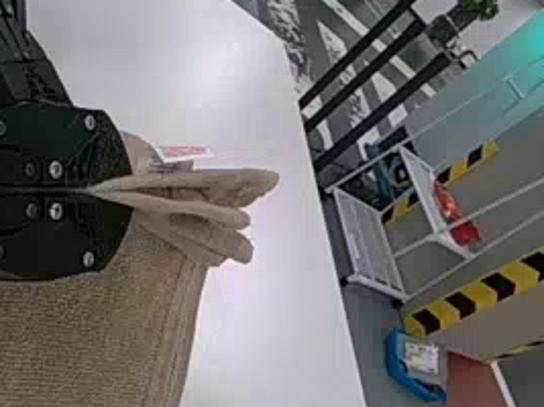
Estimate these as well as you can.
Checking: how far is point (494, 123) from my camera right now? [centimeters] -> 217.5 centimeters.
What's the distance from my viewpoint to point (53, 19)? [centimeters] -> 41.3 centimeters.
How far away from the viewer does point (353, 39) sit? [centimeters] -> 503.2 centimeters.
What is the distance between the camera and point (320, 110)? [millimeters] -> 2455 millimeters.
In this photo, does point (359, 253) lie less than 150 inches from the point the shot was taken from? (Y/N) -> Y.
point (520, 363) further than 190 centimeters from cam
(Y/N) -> Y.
